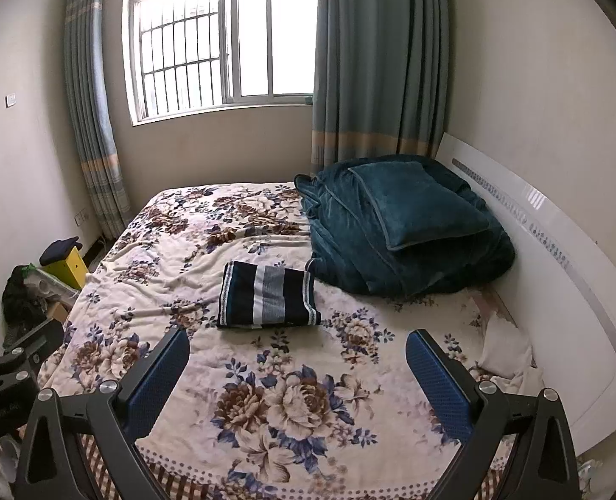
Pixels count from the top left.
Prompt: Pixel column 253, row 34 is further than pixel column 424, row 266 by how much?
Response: approximately 18 inches

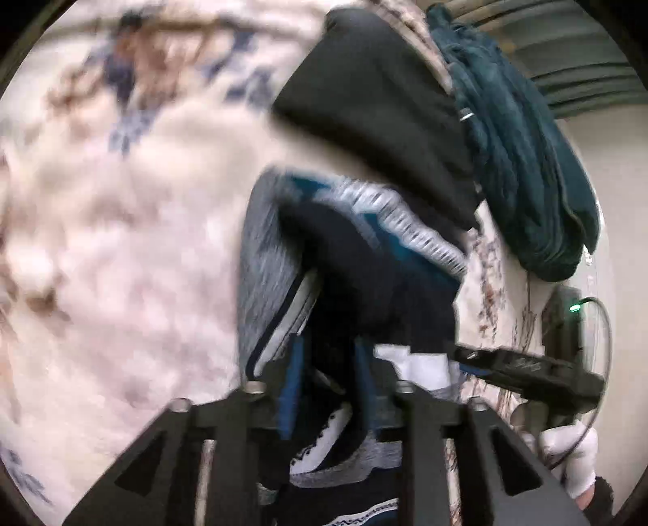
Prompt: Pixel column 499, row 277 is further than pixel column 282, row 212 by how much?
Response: approximately 11 inches

